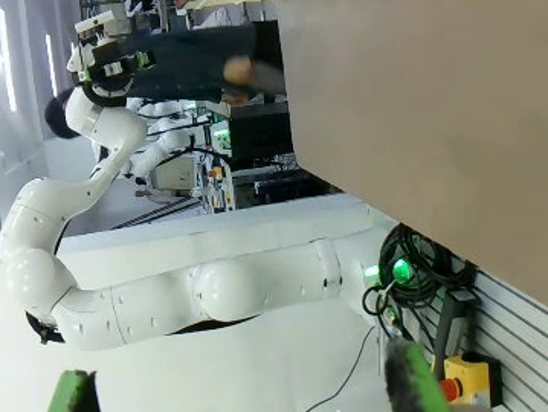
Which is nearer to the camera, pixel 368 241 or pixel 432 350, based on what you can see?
pixel 432 350

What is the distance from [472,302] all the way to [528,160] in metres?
0.419

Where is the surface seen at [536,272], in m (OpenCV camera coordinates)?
(0.226, 0.056, 0.432)

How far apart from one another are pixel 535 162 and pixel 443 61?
0.163 meters

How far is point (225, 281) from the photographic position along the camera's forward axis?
3.062 ft

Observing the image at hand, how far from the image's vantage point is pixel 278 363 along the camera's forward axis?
2.069 m

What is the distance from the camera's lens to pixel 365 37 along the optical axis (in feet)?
2.295

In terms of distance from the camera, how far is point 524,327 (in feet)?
2.197

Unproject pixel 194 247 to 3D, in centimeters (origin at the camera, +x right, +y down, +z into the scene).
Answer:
(-28.5, 15.1, 195.1)

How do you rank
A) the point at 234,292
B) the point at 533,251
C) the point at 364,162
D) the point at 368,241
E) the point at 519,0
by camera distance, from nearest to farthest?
the point at 519,0 < the point at 533,251 < the point at 364,162 < the point at 234,292 < the point at 368,241

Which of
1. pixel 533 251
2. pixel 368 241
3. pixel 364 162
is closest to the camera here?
pixel 533 251

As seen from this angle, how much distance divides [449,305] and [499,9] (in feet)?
1.626

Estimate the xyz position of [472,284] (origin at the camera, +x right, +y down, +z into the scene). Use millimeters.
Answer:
(307, 120, 803)

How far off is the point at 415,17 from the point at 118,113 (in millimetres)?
715

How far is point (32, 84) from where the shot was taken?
5.316 m

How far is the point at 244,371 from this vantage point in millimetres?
2050

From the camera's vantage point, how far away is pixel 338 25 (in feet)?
2.562

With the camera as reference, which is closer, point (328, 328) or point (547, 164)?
point (547, 164)

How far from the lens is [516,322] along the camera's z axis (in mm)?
686

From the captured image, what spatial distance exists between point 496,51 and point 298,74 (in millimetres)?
611

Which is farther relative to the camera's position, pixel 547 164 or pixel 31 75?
pixel 31 75

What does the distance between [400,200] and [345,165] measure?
0.191 meters

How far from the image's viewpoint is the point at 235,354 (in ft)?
6.661
